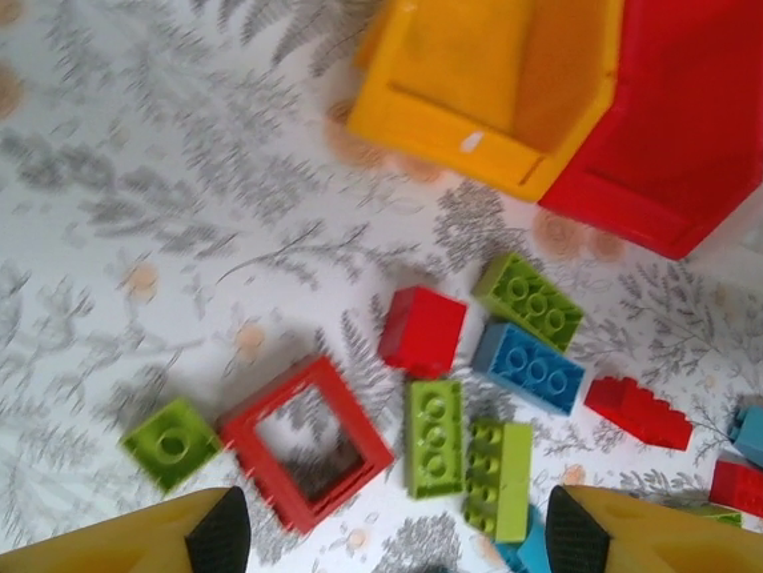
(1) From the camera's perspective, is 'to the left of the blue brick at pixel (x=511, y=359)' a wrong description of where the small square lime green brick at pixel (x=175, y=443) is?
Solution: no
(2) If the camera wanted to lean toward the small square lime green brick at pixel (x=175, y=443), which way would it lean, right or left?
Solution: left
